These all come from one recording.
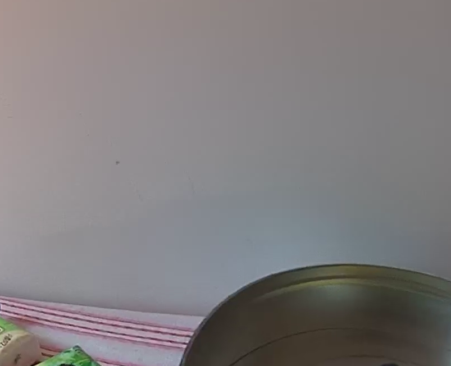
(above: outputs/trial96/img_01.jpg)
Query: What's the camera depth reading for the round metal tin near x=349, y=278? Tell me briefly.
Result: The camera is 247 mm from the round metal tin near x=349, y=278.
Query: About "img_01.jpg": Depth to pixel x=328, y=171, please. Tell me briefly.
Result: Around 268 mm.
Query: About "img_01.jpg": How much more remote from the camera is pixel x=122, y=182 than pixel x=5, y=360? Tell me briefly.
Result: Pixel x=122, y=182 is farther by 101 mm.
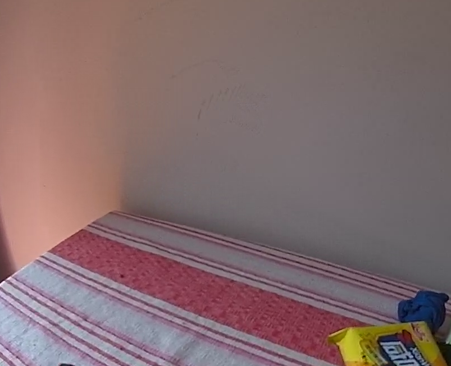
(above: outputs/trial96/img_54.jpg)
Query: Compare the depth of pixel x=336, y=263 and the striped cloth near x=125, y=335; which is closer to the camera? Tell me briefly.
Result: The striped cloth near x=125, y=335 is nearer.
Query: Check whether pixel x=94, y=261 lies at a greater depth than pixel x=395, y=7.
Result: Yes
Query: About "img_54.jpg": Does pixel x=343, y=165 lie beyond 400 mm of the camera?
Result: No
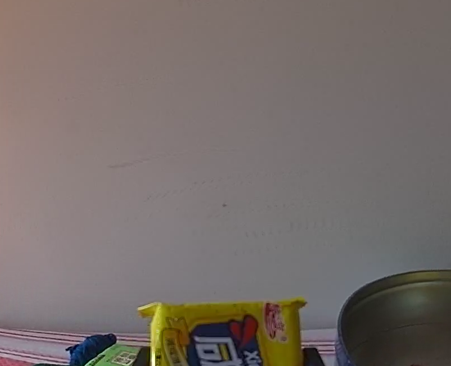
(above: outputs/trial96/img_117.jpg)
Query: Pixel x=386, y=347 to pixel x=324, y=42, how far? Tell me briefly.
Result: Best guess: 297 mm.
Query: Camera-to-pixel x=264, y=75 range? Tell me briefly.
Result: I'd say 331 mm.
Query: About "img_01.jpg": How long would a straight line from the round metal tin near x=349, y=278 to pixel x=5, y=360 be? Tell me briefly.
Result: 267 mm or so.
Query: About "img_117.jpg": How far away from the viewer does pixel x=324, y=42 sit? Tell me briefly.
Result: I'd estimate 319 mm.
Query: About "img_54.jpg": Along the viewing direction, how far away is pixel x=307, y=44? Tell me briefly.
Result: 279 mm from the camera.
